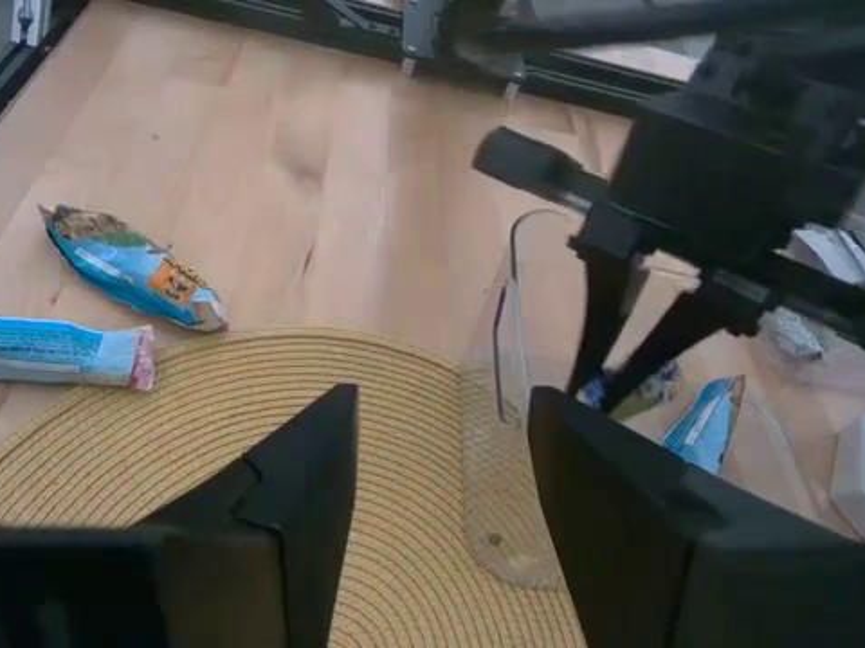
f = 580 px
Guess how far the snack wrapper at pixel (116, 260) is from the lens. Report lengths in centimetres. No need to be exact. 33 centimetres
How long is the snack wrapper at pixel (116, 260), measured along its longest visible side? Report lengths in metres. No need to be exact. 0.13 metres
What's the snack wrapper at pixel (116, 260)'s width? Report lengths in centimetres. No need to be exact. 4 centimetres
